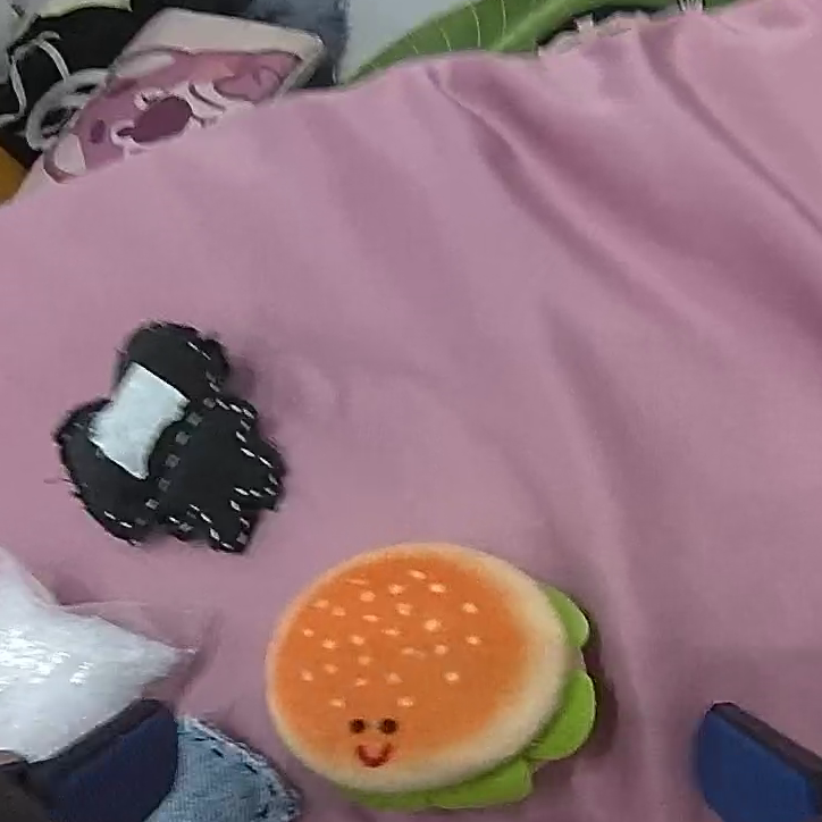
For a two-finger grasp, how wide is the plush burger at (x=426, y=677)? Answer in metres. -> Measured across, the plush burger at (x=426, y=677) comes to 0.058 m.
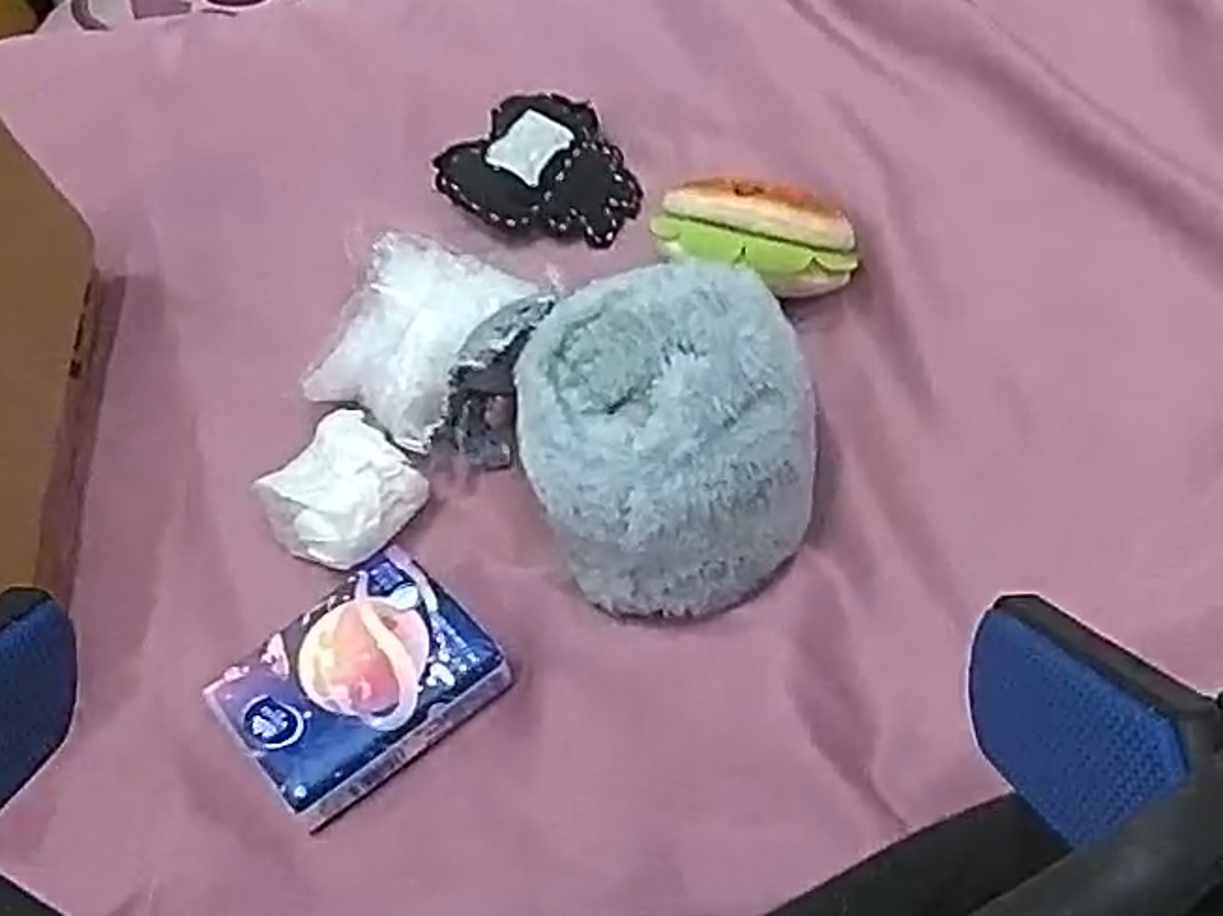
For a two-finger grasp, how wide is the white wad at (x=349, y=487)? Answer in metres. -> Measured across, the white wad at (x=349, y=487) comes to 0.043 m.
